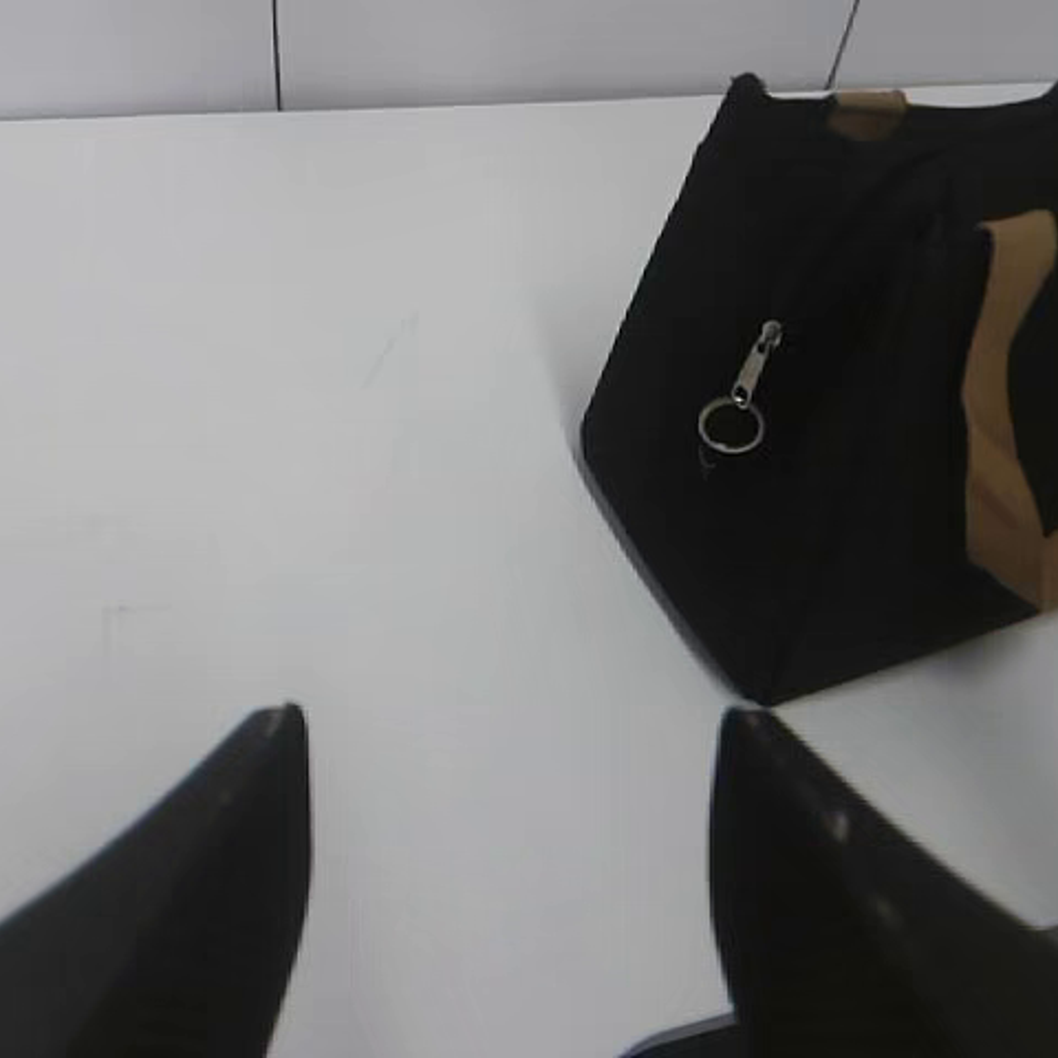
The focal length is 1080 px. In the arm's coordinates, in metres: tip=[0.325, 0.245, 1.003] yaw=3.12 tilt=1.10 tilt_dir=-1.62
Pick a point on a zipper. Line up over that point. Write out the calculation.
Zipper: at (743, 395)
Going straight down, the gripper lands: below the picture
Offset right in the picture ≈ 0.084 m
Offset up in the picture ≈ 0.201 m
Picture right, in the arm's axes = (cos(yaw), sin(yaw)) = (cos(3.12), sin(3.12)) = (-1.000, 0.022)
Picture up, in the arm's axes = (-sin(yaw), cos(yaw)) = (-0.022, -1.000)
Move = offset right * picture right + offset up * picture up = 0.084 * (-1.000, 0.022) + 0.201 * (-0.022, -1.000) = (-0.088, -0.199) m
New position = tip + move = (0.325, 0.245) + (-0.088, -0.199) = (0.237, 0.046) m
Distance to move = sqrt((-0.088)^2 + (-0.199)^2) = 0.218 m
Lined up before moving (within 0.02 m)? 0.218 >= 0.02, so no
